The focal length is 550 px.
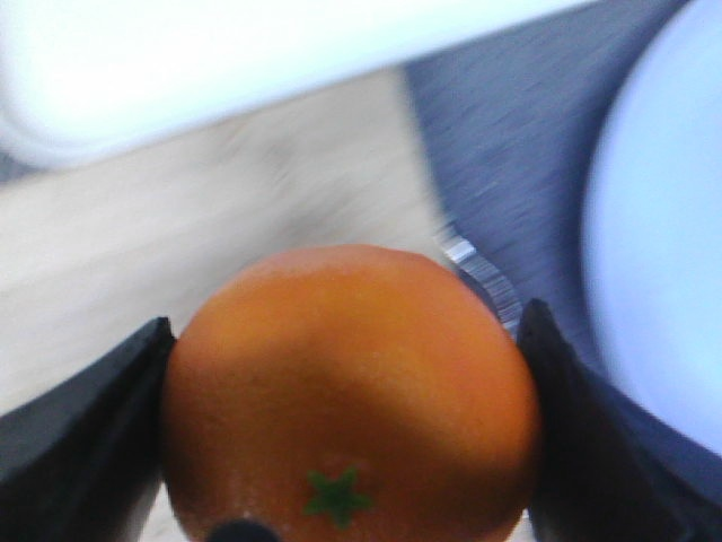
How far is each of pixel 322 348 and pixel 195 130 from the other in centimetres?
15.2

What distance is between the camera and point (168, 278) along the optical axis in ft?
0.679

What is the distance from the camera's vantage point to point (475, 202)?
232 mm

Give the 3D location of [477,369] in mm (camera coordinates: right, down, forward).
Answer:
(19, 21, 92)

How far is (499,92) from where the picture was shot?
0.237m

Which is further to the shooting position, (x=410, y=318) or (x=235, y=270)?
(x=235, y=270)

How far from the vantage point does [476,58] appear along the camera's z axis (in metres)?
0.238

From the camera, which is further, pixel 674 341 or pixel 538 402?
pixel 674 341

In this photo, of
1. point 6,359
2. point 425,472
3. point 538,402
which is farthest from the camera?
point 6,359

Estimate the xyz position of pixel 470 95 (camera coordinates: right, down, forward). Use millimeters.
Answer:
(47, -64, 237)

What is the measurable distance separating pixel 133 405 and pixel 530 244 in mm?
178

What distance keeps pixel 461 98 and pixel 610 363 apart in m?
0.124

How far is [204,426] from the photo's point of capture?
0.293 ft

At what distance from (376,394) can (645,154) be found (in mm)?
196

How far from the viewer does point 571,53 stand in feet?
0.787

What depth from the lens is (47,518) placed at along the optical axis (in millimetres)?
69

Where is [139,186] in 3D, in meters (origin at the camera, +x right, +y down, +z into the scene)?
(-0.084, -0.022, 0.210)

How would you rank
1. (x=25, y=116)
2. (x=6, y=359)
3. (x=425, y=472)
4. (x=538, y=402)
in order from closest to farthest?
(x=425, y=472) < (x=538, y=402) < (x=6, y=359) < (x=25, y=116)

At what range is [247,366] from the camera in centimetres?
8.9

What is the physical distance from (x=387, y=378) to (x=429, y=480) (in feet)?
0.052

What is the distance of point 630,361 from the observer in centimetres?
22.3

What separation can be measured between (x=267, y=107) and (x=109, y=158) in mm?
63

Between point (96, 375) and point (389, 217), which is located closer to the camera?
point (96, 375)
